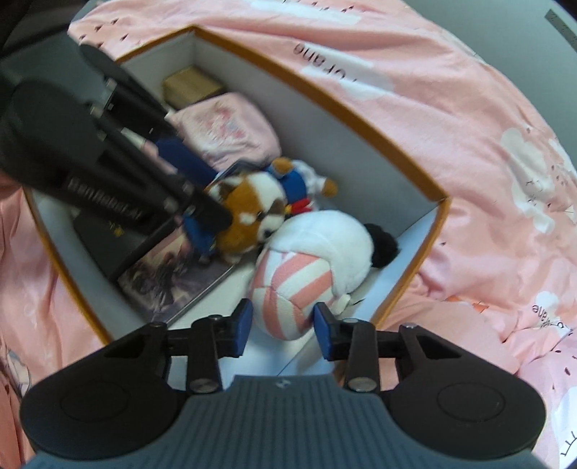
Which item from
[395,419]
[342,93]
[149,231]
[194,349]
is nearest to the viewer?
[395,419]

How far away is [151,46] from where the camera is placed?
0.618 ft

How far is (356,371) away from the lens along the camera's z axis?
65 millimetres

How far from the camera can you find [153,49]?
0.635 feet

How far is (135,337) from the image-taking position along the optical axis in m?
0.076

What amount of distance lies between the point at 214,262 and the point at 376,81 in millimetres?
300

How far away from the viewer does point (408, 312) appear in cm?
18.7

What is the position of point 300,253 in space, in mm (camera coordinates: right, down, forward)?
(5, 2, 163)

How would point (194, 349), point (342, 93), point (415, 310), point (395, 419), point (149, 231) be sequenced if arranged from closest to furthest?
point (395, 419)
point (194, 349)
point (149, 231)
point (415, 310)
point (342, 93)

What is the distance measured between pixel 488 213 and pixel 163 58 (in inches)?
16.32

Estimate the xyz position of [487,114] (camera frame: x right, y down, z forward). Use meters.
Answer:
(0.298, -0.208, 0.292)

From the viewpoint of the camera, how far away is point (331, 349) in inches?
3.69

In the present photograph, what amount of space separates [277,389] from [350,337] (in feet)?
0.158

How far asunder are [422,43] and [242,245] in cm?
40.9

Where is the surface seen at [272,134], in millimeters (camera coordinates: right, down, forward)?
(-19, -106, 232)

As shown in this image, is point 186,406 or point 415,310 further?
point 415,310

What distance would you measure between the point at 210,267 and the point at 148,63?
230 millimetres

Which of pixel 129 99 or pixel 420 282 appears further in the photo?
pixel 420 282

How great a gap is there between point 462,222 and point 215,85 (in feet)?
1.024

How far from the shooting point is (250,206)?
179 millimetres

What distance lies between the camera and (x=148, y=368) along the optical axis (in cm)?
5.9

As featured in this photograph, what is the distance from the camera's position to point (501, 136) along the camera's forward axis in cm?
29.4

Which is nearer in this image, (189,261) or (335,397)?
(335,397)
